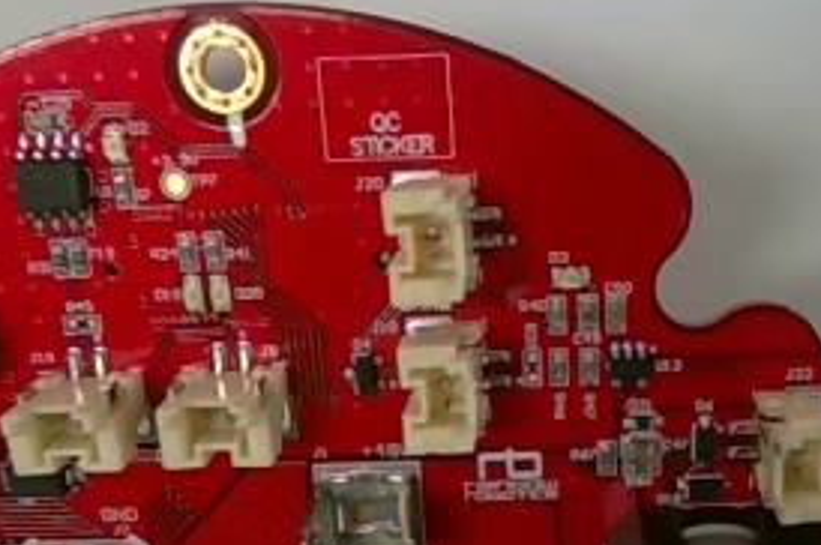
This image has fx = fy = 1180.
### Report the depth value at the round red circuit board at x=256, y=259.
9.6 cm.

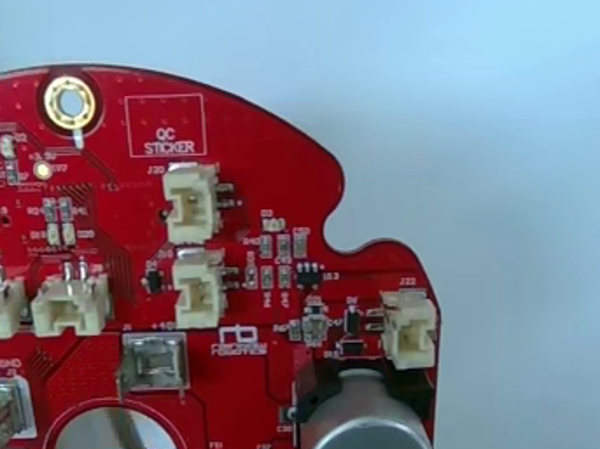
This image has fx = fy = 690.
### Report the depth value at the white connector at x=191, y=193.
9.5 cm.

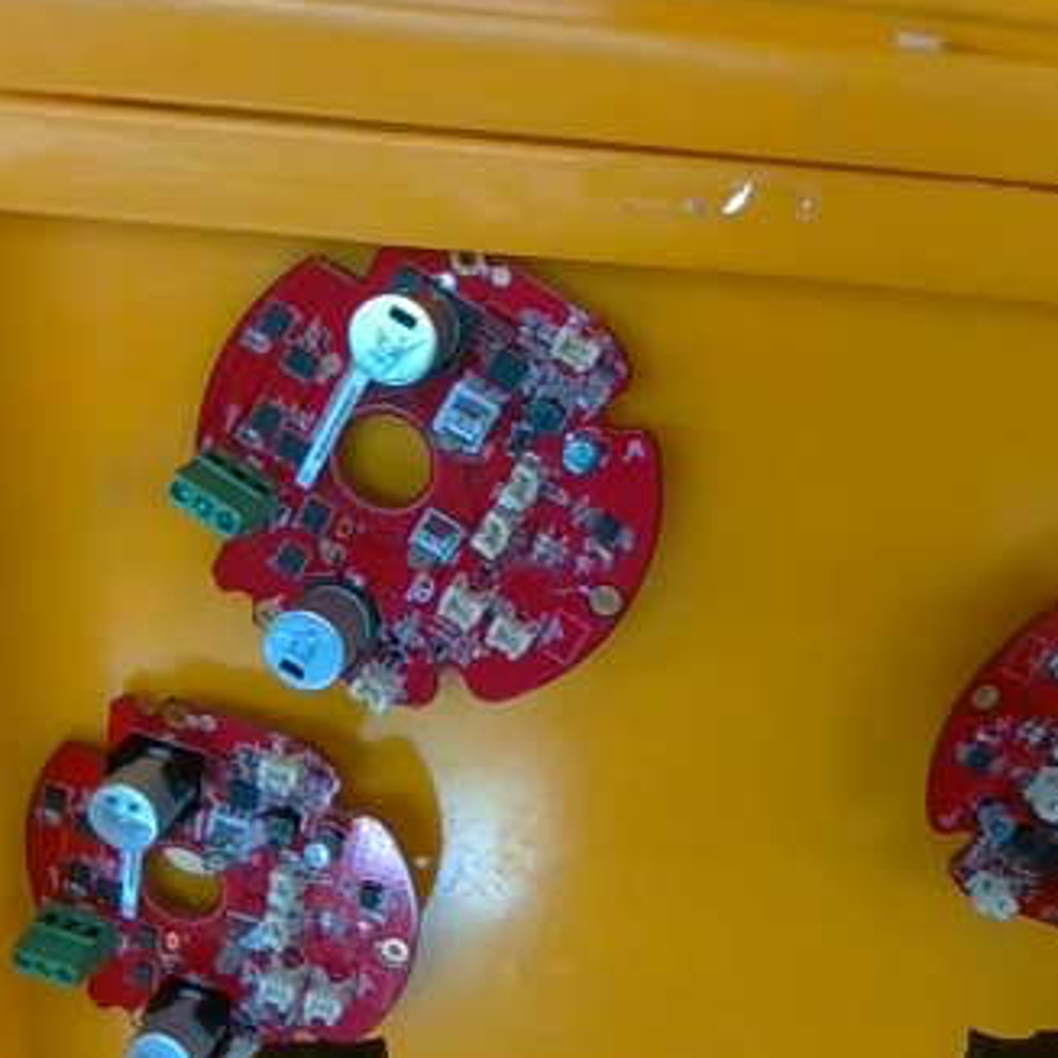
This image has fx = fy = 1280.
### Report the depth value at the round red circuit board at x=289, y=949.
27.8 cm.

